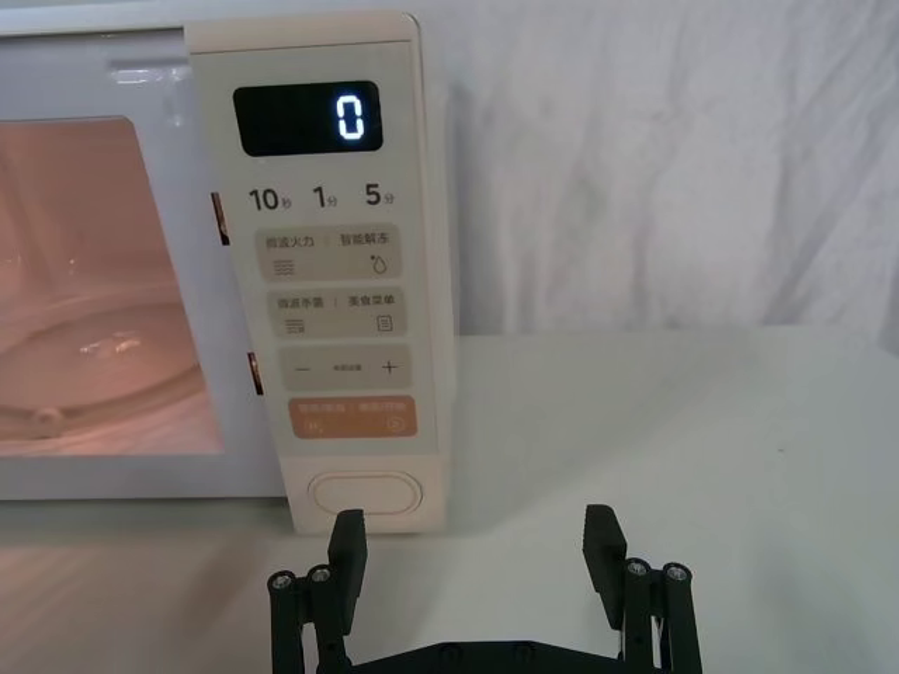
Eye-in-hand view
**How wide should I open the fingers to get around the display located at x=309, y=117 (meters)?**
Roughly 0.024 m.

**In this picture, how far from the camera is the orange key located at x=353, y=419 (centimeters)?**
25.7 cm or so.

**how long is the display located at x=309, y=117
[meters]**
It comes to about 0.052 m.

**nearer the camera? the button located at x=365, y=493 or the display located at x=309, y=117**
Looks like the display.

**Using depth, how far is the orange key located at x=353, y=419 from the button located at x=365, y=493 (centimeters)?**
approx 4.6 cm

